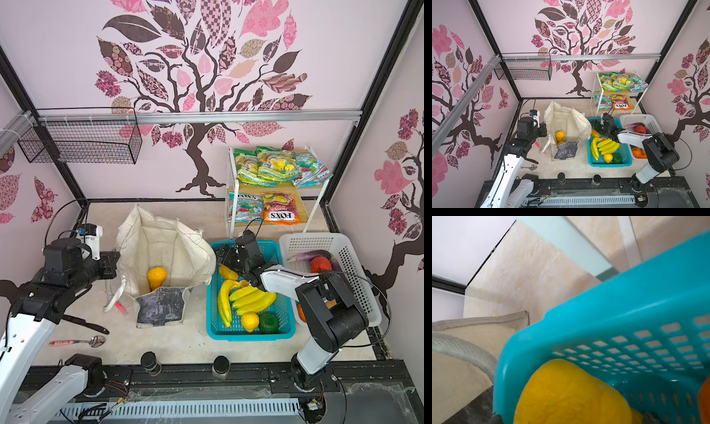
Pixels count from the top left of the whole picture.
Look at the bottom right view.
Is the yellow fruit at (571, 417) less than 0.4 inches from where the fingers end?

Nope

